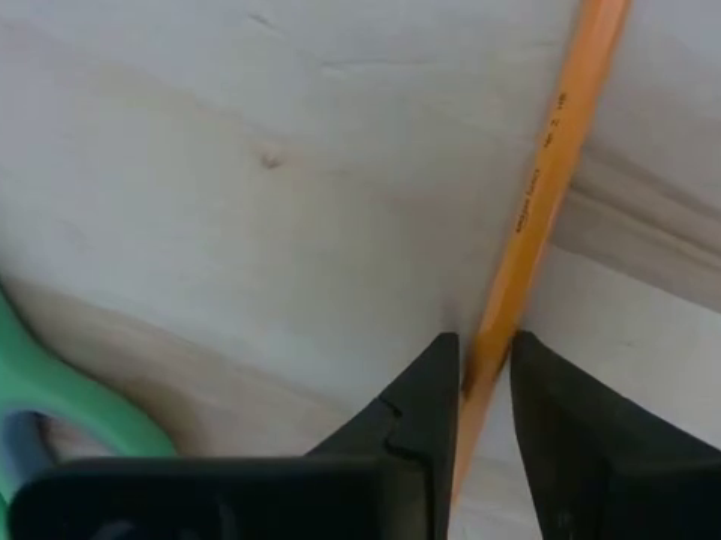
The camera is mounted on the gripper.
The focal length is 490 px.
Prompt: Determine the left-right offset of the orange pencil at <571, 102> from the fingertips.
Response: 1.3 centimetres right.

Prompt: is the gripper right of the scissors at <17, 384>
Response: Yes

